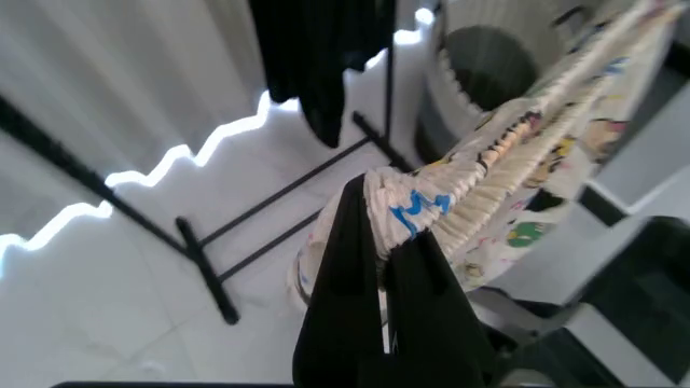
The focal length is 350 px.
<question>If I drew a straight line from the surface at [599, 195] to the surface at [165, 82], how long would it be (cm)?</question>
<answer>Around 139.5 centimetres.</answer>
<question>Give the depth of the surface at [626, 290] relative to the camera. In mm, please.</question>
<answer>The depth is 502 millimetres.</answer>
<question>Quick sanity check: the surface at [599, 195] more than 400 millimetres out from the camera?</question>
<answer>Yes.</answer>
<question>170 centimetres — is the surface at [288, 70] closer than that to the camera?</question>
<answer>Yes.</answer>
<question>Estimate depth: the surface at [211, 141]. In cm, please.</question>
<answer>It's 130.9 centimetres away.</answer>
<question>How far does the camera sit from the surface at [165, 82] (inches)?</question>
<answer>45.1 inches from the camera.</answer>
